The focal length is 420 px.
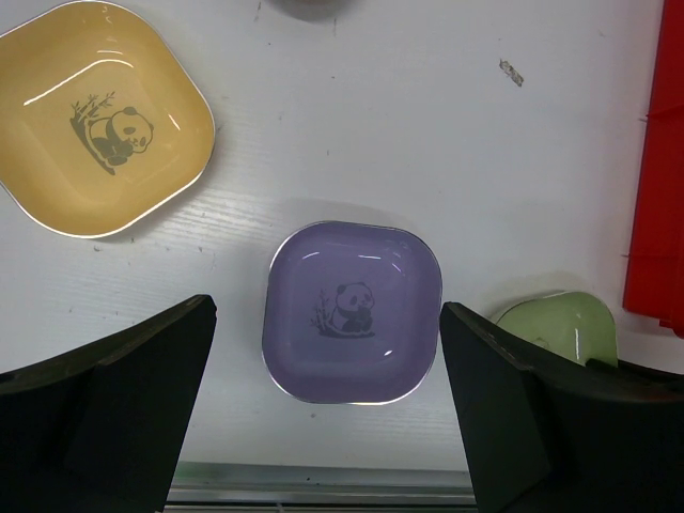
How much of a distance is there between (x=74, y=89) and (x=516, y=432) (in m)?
0.360

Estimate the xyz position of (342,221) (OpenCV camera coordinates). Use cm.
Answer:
(0.0, -3.3, 36.1)

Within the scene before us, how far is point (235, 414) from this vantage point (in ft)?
1.133

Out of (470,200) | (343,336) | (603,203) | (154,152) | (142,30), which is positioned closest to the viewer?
(142,30)

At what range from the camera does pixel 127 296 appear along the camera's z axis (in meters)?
0.323

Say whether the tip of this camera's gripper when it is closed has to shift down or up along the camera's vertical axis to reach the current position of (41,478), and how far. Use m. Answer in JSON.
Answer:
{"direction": "down", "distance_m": 0.019}

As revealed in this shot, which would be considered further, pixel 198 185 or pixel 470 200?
pixel 470 200

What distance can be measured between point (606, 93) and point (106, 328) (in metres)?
0.512

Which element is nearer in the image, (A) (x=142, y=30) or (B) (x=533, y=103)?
(A) (x=142, y=30)

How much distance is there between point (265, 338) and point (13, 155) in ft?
0.726

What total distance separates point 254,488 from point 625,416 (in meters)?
0.370

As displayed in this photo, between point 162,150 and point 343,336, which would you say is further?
point 343,336

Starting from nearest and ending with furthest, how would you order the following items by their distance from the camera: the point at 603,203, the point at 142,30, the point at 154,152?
the point at 142,30 < the point at 154,152 < the point at 603,203

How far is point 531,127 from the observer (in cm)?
40.3

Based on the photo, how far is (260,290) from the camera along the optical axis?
0.347 metres

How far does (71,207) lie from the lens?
30.5cm

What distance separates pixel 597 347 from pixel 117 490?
438 mm

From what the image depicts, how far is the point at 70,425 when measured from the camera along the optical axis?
0.073m

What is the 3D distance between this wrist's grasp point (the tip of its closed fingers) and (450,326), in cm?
4.4

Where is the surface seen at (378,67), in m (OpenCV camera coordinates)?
(0.032, -0.168, 0.365)

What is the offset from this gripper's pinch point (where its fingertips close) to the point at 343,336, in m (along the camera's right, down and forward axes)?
(0.007, 0.048, 0.212)

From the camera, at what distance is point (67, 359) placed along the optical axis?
0.087 metres

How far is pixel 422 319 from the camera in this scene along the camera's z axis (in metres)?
0.364

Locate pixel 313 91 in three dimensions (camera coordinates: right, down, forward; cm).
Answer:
(-2.4, -14.2, 35.2)

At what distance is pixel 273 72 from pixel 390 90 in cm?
10.2

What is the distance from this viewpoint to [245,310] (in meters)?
0.344

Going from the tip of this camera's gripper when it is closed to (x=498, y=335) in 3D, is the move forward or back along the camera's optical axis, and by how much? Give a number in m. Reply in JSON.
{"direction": "back", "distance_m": 0.043}
